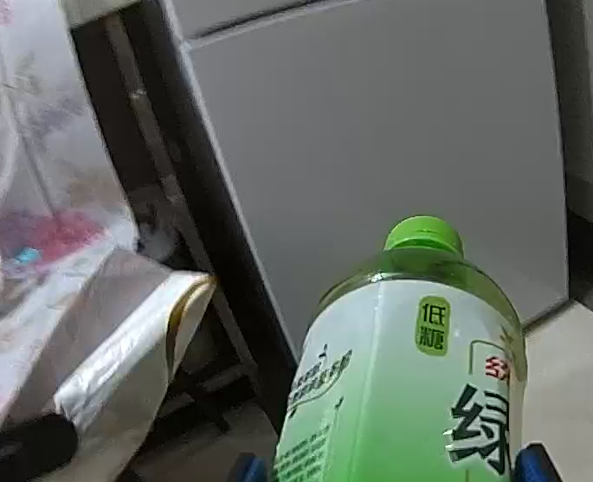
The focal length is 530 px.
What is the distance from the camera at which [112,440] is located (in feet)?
0.926

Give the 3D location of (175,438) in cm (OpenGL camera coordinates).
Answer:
(-22.8, -34.5, -90.4)

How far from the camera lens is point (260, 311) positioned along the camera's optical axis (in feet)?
2.493

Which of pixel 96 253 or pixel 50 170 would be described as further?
pixel 50 170

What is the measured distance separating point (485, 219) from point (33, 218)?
604 mm

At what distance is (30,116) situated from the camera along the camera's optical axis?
0.529 meters

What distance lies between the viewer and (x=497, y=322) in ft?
0.413

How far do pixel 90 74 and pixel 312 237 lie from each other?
0.376m

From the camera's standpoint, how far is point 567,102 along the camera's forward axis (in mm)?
812

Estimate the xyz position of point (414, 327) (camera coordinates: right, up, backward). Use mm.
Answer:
(27, -19, -118)

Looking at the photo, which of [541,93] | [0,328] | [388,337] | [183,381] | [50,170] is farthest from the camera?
[183,381]

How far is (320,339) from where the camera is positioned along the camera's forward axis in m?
0.132

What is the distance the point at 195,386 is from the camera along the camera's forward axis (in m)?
0.852

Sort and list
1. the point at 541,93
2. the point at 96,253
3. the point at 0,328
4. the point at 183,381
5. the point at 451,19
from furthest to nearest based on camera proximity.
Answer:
the point at 183,381 → the point at 541,93 → the point at 451,19 → the point at 96,253 → the point at 0,328

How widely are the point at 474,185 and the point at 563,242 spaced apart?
23.8cm

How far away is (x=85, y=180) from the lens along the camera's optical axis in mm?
565

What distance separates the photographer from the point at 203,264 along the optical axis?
0.801 metres

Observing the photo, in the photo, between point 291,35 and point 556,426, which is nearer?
point 291,35

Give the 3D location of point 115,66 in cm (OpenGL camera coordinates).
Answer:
(-24.6, 23.9, -66.4)

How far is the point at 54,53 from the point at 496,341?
56.4 cm

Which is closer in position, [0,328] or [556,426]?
[0,328]

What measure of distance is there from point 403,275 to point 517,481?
58mm

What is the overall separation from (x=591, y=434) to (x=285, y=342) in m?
0.455
